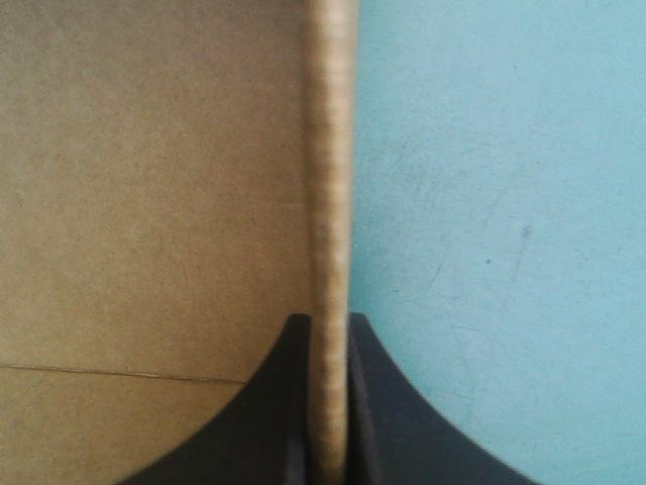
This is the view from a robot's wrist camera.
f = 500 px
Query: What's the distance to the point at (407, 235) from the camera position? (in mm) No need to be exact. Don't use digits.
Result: four hundred two millimetres
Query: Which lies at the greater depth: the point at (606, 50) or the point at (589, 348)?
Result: the point at (606, 50)
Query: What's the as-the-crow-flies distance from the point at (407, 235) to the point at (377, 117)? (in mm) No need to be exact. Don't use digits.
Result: one hundred eight millimetres
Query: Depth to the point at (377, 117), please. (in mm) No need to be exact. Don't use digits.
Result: four hundred thirty-one millimetres
